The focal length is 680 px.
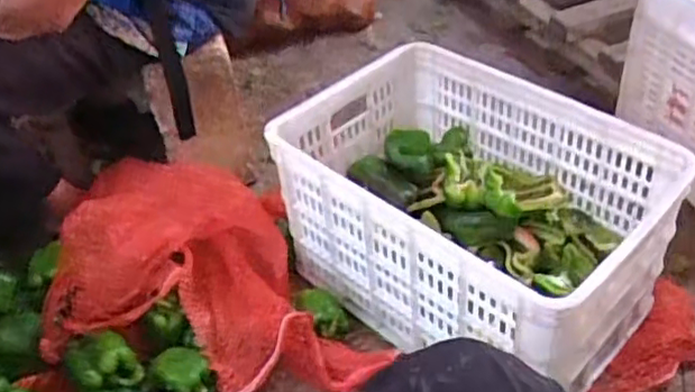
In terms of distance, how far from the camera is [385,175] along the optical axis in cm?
111.9

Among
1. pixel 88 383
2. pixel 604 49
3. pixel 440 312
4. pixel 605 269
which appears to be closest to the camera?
pixel 605 269

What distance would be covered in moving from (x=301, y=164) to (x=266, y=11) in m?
0.73

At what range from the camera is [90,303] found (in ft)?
3.44

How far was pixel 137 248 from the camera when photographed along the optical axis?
1.07 metres

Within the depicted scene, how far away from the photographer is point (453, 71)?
3.565 feet

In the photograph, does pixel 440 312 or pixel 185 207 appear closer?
pixel 440 312

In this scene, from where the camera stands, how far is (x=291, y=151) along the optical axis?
0.94m

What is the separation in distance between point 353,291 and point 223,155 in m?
0.38

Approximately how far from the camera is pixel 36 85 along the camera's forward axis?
106.1 cm

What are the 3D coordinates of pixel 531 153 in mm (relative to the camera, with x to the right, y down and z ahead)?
(289, -67, 1048)

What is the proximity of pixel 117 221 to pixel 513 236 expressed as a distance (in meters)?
0.61

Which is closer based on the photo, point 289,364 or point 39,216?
point 289,364

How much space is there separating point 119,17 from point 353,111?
0.38 m

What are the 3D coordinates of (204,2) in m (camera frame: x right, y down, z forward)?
(-0.228, -0.311, 1.114)

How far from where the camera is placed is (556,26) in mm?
1441

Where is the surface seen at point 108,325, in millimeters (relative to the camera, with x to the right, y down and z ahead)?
(-347, 188, 1024)

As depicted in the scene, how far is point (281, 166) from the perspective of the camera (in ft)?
3.30

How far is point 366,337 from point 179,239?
32.9 centimetres

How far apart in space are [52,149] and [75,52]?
29.3 centimetres

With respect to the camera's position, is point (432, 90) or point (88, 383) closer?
point (88, 383)

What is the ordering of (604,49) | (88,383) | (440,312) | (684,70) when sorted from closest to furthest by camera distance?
(440,312), (88,383), (684,70), (604,49)

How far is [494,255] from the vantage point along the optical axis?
99.3cm
